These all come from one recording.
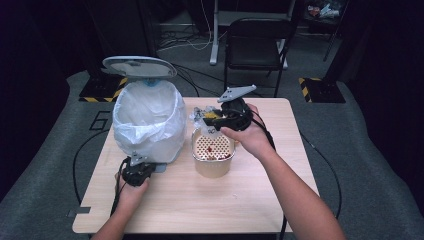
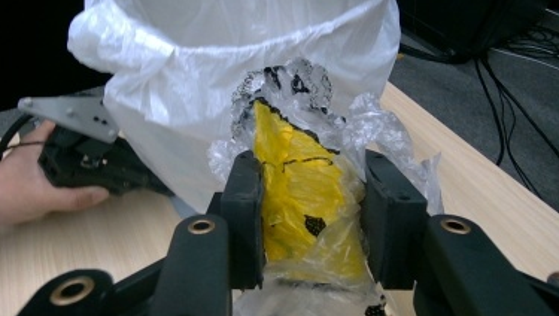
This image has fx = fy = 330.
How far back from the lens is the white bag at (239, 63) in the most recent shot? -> 18.9 cm
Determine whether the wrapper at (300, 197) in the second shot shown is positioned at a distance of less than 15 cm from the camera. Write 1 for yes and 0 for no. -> 1
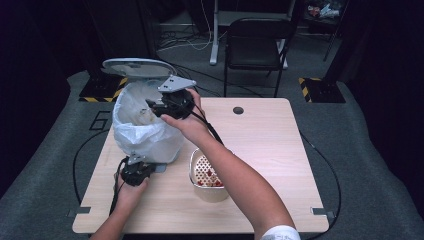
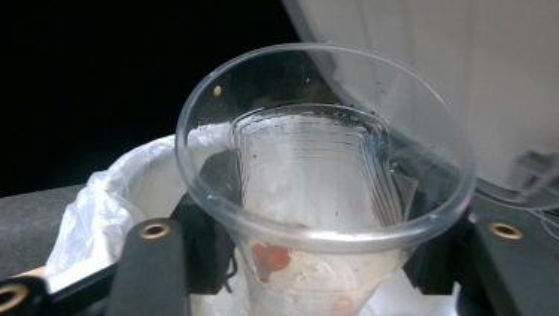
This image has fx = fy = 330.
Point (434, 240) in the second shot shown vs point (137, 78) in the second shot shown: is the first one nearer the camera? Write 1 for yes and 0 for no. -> 1
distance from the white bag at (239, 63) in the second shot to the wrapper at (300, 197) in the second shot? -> 12.4 cm
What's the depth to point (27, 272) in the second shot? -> 33.9 cm
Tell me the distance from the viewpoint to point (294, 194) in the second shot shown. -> 8.9 cm
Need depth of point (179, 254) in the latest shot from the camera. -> 6.3 cm
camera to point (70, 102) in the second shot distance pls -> 26.9 cm
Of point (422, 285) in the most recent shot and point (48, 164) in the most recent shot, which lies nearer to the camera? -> point (422, 285) in the most recent shot
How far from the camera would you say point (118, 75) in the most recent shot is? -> 93.4 cm
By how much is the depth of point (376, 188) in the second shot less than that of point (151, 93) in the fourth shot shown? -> 92.9 cm
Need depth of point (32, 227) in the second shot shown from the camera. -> 37.0 cm
